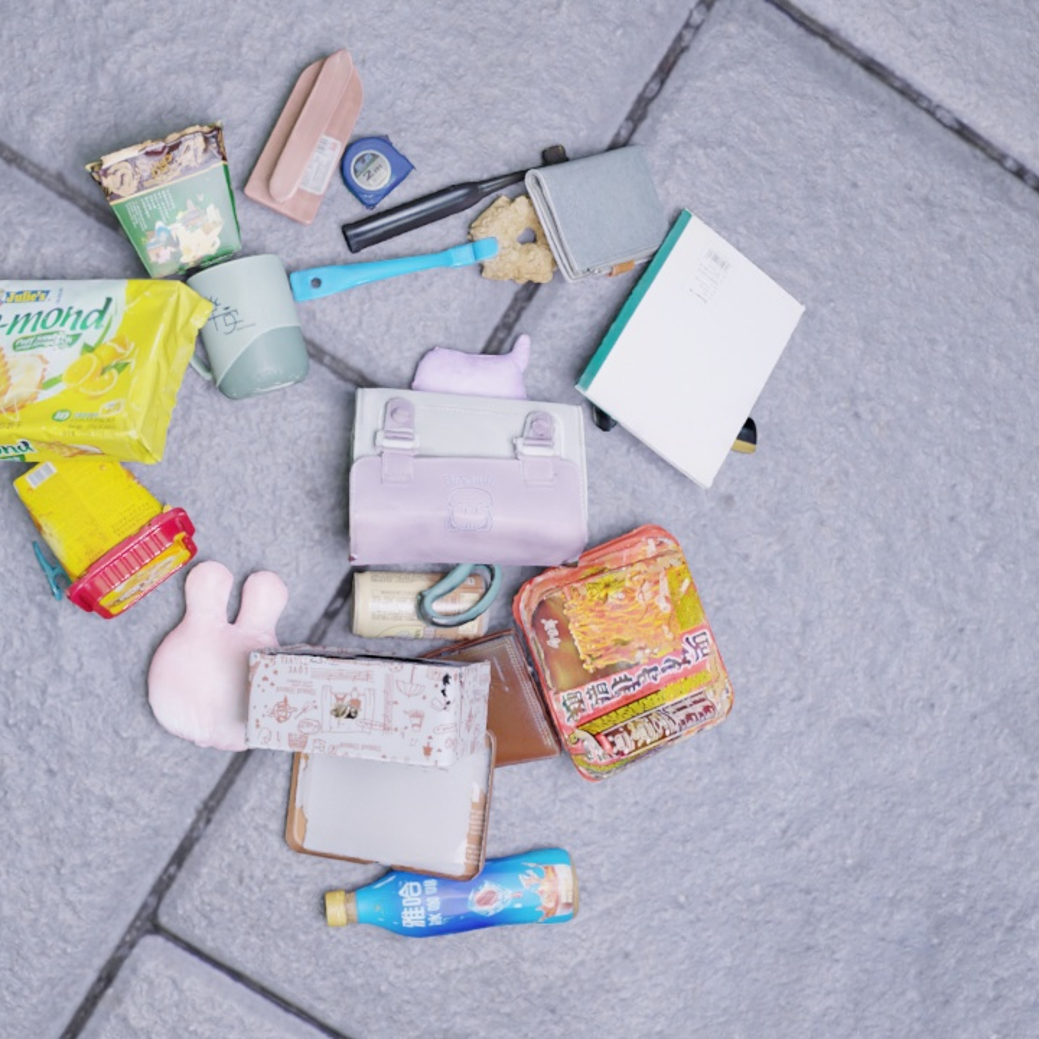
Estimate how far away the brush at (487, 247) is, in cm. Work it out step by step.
Edges: (289, 275), (553, 255)
Physical size parallel to the image plane ≈ 22.9 cm
Apparent size = √((553 - 289)² + (275 - 255)²) = 265 px
Focal length ≈ 1320 px
Depth = focal length × physical size / apparent size = 1320 × 22.9 / 265 = 114.1 cm
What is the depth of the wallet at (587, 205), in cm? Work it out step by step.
Edges: (542, 232), (658, 191)
Physical size parallel to the image plane ≈ 10.7 cm
Apparent size = √((658 - 542)² + (232 - 191)²) = 123 px
Depth = focal length × physical size / apparent size = 1320 × 10.7 / 123 = 114.8 cm
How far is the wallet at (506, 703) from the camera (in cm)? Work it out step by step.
Edges: (467, 641), (515, 764)
Physical size parallel to the image plane ≈ 11.4 cm
Apparent size = √((515 - 467)² + (764 - 641)²) = 132 px
Depth = focal length × physical size / apparent size = 1320 × 11.4 / 132 = 114.0 cm
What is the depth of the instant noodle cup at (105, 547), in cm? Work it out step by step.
Edges: (36, 548), (195, 548)
Physical size parallel to the image plane ≈ 13.2 cm
Apparent size = 195 - 36 = 159 px
Depth = focal length × physical size / apparent size = 1320 × 13.2 / 159 = 109.6 cm
